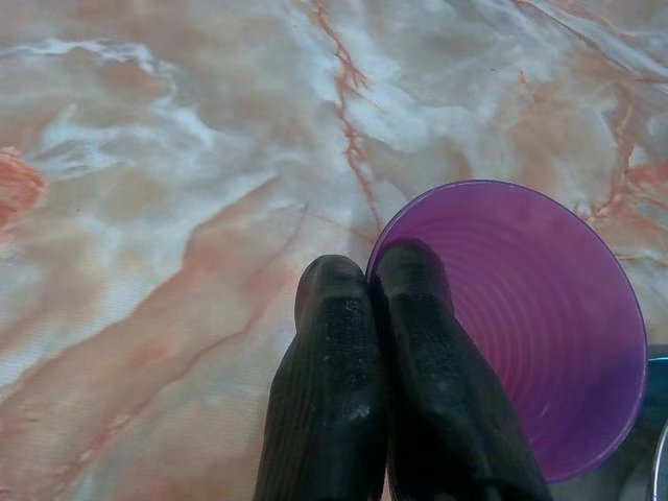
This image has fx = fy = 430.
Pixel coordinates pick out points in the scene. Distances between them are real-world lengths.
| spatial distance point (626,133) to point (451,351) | 33.7 cm |
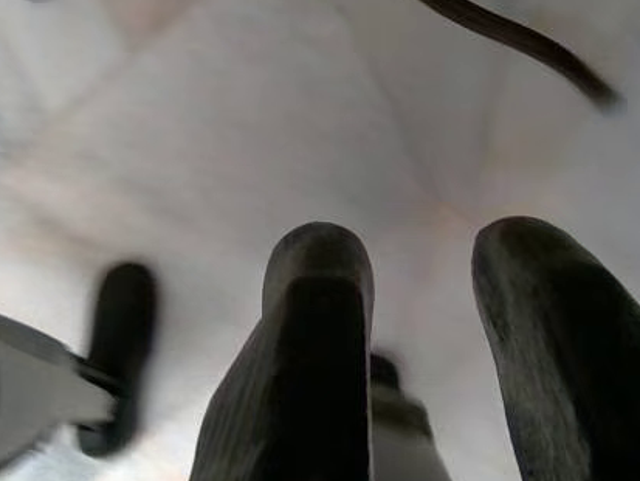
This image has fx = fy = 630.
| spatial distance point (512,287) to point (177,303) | 58.9 cm |
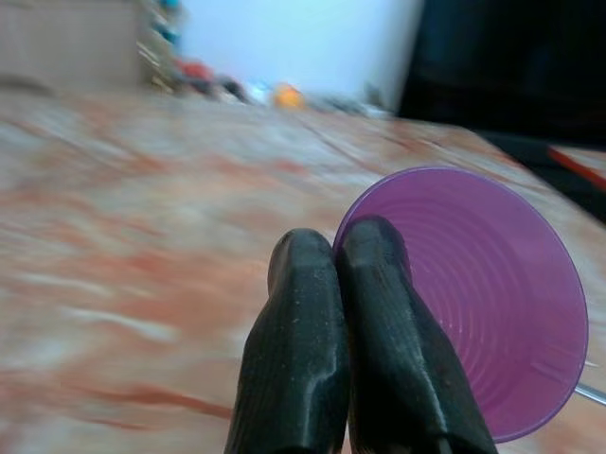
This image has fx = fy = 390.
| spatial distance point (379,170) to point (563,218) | 24.3 cm |
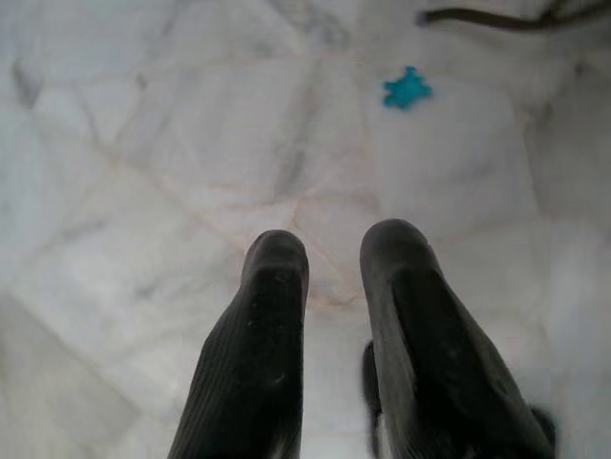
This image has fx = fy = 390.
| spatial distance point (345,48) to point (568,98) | 49.6 cm |
